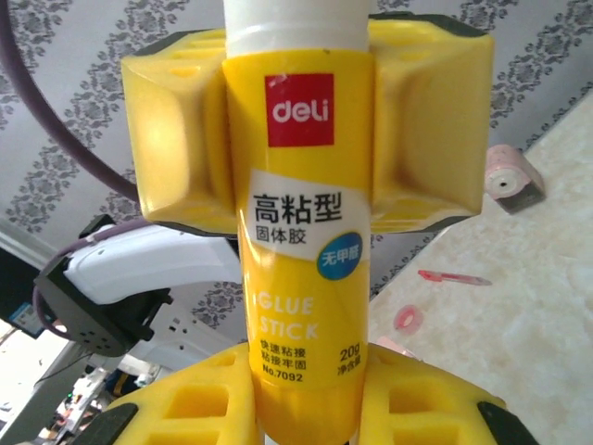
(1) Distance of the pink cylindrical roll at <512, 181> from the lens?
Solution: Approx. 19.8 in.
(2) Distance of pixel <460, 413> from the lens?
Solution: Approx. 2.4 in.
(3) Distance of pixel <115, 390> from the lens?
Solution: Approx. 116.1 in.
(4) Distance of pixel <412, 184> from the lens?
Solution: Approx. 2.2 in.
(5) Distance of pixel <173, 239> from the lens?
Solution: Approx. 11.0 in.
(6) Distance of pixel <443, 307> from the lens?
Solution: Approx. 21.5 in.
